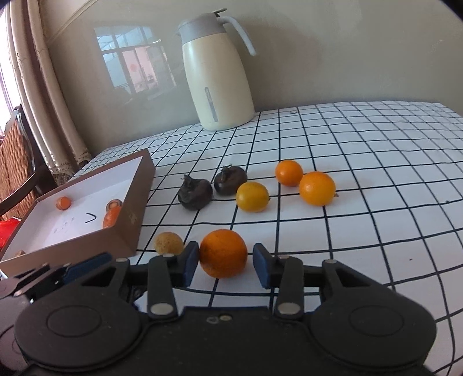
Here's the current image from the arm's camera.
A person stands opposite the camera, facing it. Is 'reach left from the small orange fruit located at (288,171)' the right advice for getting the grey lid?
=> no
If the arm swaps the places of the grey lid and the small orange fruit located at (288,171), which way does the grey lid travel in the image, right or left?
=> right
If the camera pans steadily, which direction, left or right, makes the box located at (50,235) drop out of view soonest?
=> right
